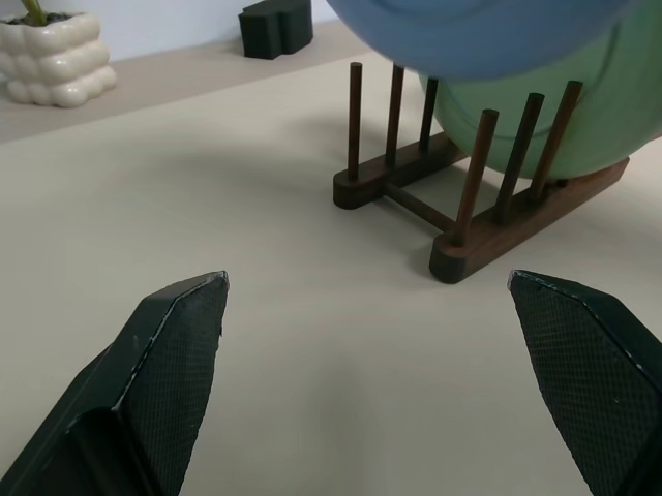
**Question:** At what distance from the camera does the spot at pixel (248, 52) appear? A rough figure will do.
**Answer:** The camera is 57 cm from the spot at pixel (248, 52).

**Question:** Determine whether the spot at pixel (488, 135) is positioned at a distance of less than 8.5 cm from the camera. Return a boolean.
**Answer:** False

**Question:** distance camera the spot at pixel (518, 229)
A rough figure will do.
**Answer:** I'd estimate 24 cm.

